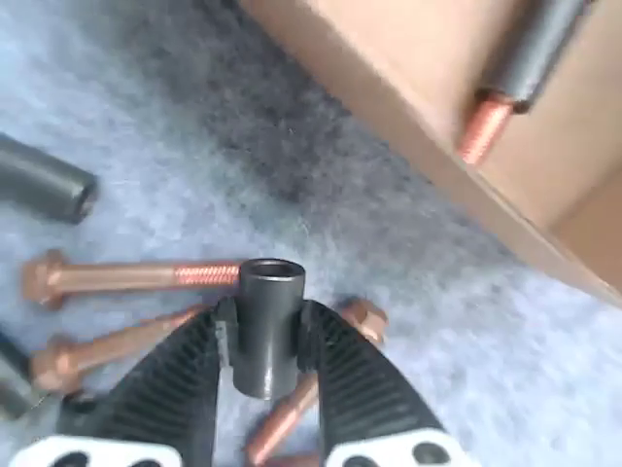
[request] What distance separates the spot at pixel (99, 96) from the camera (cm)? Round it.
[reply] 14
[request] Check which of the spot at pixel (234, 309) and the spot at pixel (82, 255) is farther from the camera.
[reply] spot at pixel (82, 255)
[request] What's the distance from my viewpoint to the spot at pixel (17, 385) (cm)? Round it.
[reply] 15
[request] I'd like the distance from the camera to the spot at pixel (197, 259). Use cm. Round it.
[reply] 15
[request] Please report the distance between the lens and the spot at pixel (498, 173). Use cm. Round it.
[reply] 15
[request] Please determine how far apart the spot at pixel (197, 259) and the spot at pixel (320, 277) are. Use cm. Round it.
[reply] 4
